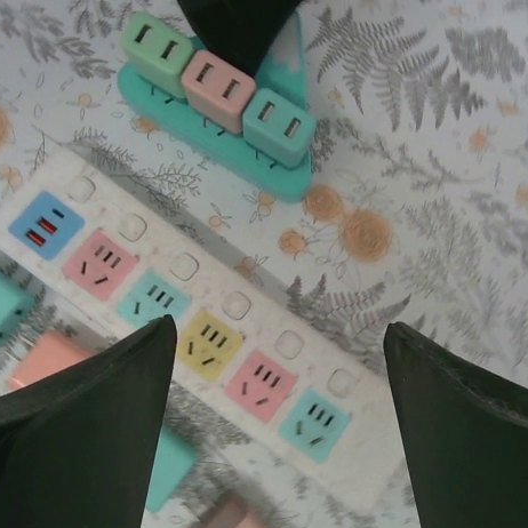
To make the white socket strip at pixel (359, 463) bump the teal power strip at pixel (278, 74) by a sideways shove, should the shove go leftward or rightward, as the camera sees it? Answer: Leftward.
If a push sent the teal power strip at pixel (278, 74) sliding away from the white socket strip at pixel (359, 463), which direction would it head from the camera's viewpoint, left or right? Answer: Left.
